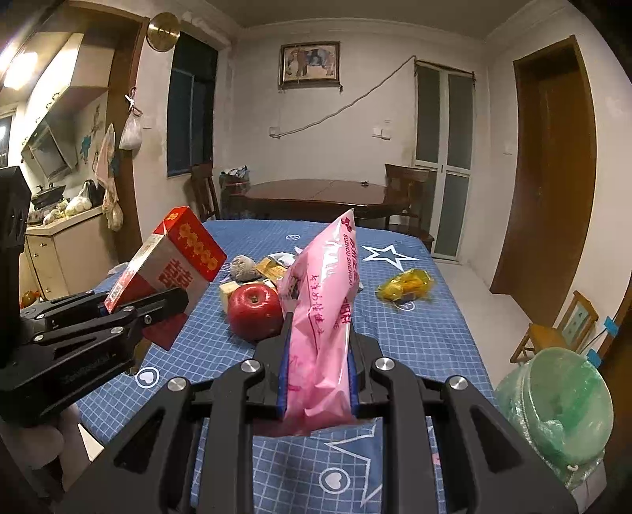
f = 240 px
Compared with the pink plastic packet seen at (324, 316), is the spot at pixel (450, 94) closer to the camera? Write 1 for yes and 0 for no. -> 0
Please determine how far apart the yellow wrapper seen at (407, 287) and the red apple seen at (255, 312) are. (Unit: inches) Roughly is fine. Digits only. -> 10
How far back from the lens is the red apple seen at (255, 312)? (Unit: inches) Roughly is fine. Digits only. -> 12
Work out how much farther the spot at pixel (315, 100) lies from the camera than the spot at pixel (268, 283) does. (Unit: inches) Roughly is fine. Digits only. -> 62
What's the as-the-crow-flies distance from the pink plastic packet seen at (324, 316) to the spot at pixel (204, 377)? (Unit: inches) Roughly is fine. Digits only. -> 9
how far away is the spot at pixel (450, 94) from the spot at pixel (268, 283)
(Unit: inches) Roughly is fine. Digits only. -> 99
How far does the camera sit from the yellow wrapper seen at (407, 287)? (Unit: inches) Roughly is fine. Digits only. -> 15
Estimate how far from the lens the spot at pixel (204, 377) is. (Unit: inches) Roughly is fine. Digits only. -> 9
